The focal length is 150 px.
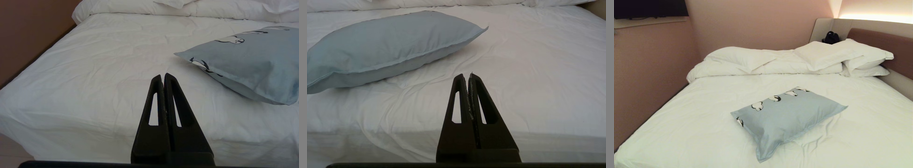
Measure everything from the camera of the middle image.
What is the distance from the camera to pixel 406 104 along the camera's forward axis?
1.430 ft

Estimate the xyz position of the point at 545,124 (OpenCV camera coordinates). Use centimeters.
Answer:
(23.4, 10.5, 39.0)

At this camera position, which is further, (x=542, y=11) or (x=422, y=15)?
(x=542, y=11)

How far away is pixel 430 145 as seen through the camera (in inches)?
16.43

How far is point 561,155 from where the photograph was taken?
1.345ft

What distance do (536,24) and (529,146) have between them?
68.7 centimetres

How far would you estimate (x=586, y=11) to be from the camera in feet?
3.141

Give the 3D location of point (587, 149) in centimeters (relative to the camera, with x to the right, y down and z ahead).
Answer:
(34.8, 17.0, 39.1)

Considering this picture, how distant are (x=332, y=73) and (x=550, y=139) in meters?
0.573

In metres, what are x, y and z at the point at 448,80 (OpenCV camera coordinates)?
(-0.025, -0.012, 0.496)

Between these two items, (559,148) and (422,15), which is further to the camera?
(422,15)

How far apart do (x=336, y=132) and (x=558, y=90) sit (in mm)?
656

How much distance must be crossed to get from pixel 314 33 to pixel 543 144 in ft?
3.776

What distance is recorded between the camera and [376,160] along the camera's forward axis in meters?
0.466

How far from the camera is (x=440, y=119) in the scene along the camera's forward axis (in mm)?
402

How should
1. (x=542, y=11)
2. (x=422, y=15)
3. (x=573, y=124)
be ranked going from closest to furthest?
1. (x=573, y=124)
2. (x=422, y=15)
3. (x=542, y=11)

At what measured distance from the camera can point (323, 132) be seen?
0.413 meters

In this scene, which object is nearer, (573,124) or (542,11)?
(573,124)

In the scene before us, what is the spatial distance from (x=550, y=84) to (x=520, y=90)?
10.4cm

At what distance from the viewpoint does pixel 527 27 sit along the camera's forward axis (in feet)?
2.594

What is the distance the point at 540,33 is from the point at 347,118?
86.0 centimetres

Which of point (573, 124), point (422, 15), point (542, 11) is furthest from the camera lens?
point (542, 11)

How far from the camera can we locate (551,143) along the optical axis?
0.393m
